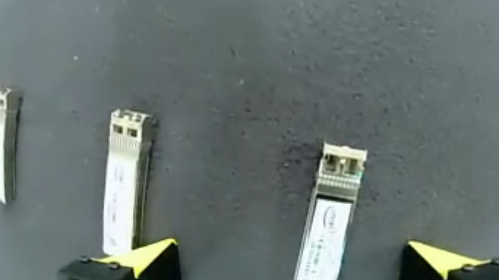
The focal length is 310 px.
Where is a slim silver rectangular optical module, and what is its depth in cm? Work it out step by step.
Position in the image: (340, 173)
Opposite edges: (306, 221), (348, 231)
Span in pixels = √((348 - 306)² + (231 - 221)²) = 43 px
Physical span ≈ 1.4 cm
Depth = focal length × physical span / span in pixels = 310 × 1.4 / 43 = 10.1 cm
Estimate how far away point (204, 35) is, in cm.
10.5
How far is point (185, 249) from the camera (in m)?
0.10
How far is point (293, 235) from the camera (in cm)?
10.2
